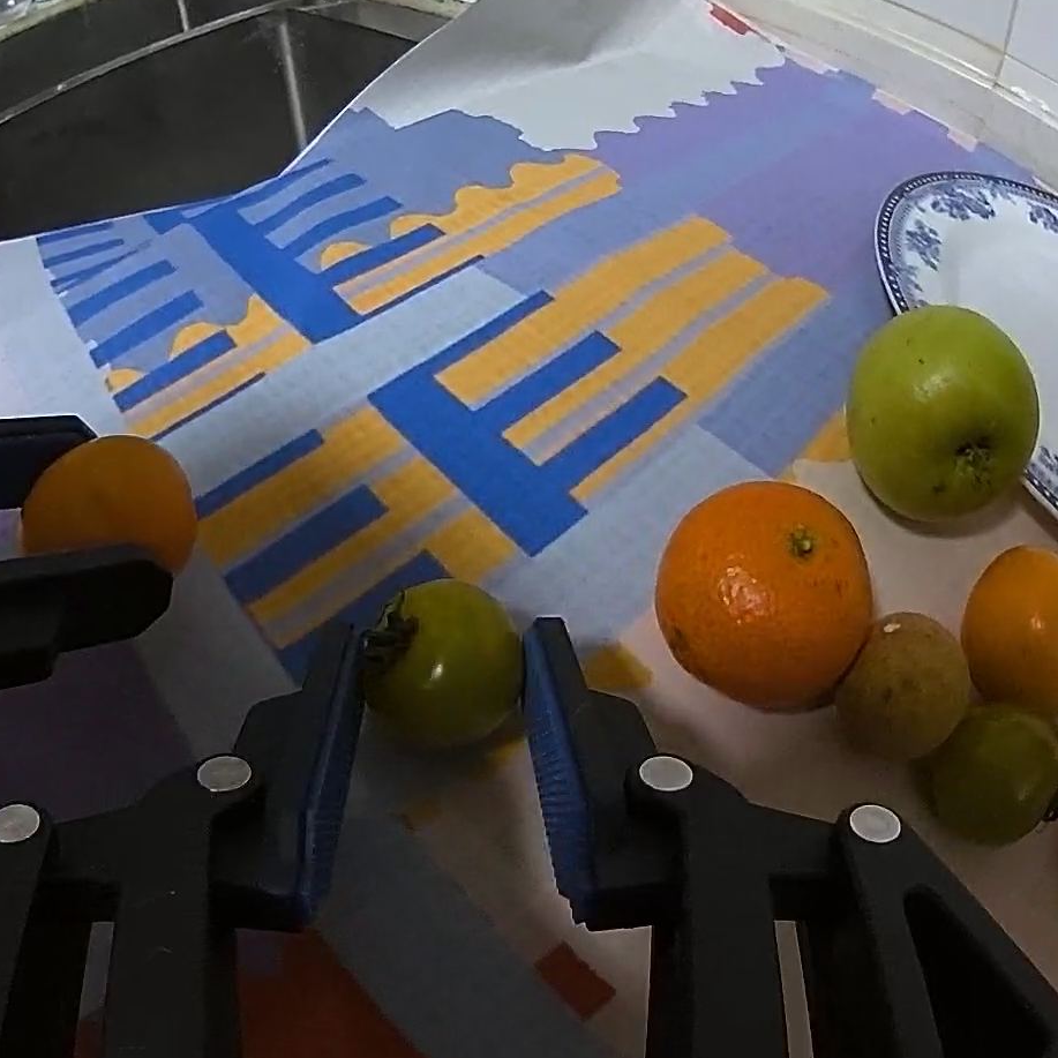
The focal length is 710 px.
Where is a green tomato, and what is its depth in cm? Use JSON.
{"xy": [441, 682], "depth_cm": 10.7}
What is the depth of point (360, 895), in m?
0.107
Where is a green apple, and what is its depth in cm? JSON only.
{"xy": [940, 390], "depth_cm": 12.2}
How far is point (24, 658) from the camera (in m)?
0.084
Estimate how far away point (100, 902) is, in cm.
5.6
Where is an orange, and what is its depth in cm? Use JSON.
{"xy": [762, 578], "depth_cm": 10.8}
